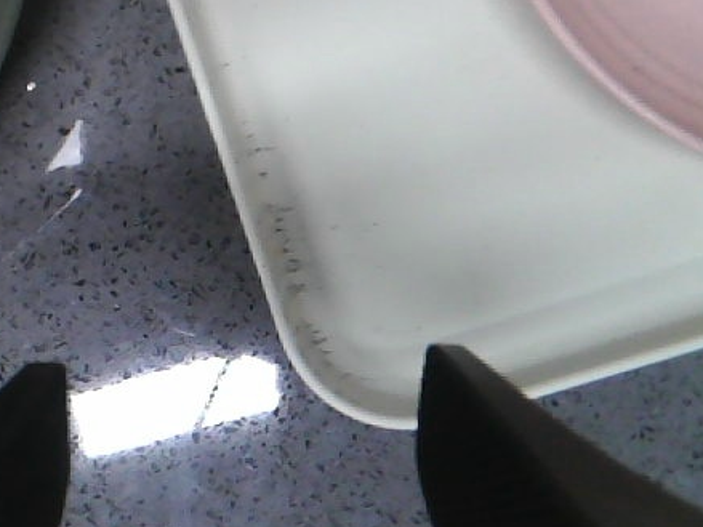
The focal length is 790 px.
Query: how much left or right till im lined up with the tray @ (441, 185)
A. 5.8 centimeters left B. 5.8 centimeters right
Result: B
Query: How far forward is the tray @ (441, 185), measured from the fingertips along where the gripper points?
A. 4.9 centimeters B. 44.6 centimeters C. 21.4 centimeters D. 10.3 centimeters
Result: D
